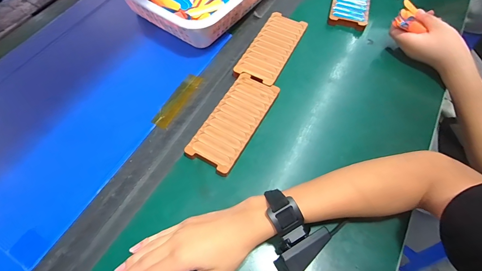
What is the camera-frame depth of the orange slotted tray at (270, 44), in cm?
52.5
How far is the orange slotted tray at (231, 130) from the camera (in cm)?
44.9
